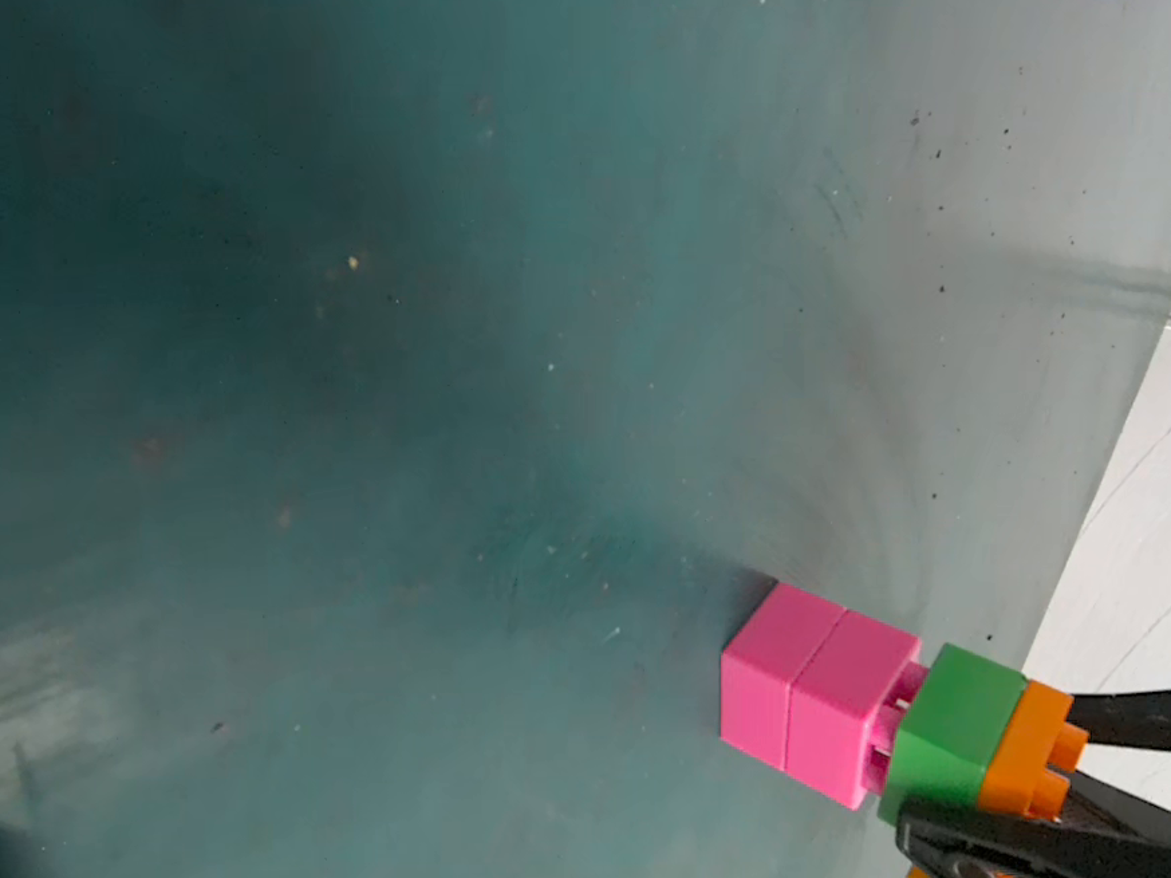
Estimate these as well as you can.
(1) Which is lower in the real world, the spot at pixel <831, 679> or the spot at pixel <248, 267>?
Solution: spot at pixel <248, 267>
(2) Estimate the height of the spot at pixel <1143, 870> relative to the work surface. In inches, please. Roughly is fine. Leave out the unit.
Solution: 4
